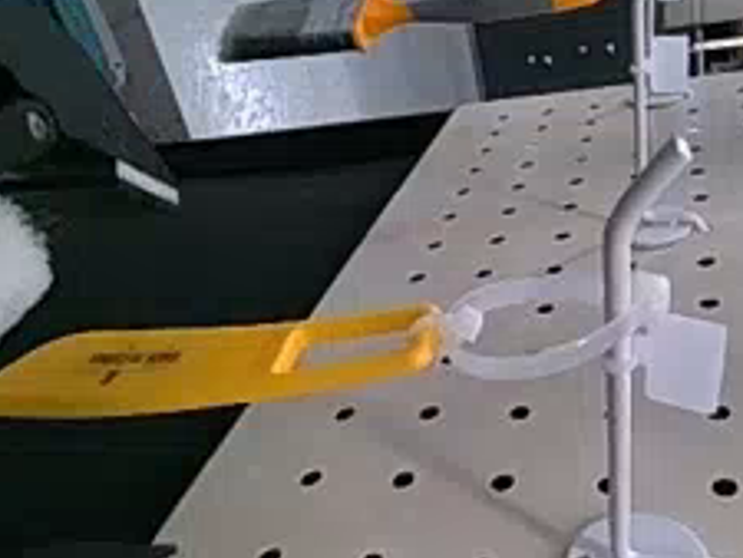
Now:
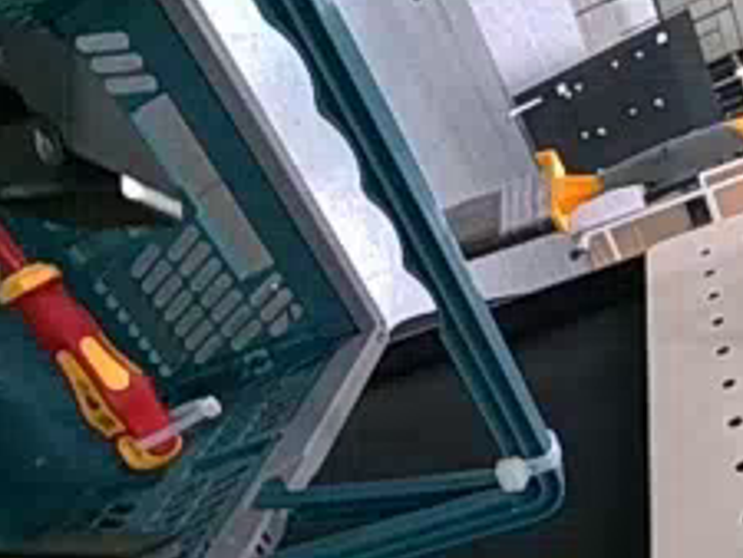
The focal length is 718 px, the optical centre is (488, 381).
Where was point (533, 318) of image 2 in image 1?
[333, 147]
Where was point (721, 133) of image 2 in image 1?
out of view
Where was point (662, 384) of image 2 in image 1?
[396, 208]
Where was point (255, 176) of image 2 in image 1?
out of view
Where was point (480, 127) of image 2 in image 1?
hidden
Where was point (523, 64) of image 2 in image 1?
out of view
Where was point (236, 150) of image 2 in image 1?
out of view
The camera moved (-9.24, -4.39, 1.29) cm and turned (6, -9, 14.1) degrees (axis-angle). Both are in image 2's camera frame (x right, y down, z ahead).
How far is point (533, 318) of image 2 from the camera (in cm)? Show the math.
In image 1: (333, 147)
Lens distortion: small
Without the rotation = (333, 147) rotated by (-6, 9, -14.1) degrees = (409, 261)
Parallax in x = 409 - 533 = -124 px
Pixels from centre = 409 - 488 = -79 px
Depth = (focal length × move right - pixels from centre × move ahead) / parallax = (718 × (-9.24) - (-79) × 1.29) / (-124) = (-6634.32 - (-101.91)) / (-124) = -6532.41 / (-124) = 52.7 cm
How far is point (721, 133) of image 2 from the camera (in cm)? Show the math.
In image 1: out of view, so can't triangulate
Depth by eye ≈ 40.1 cm
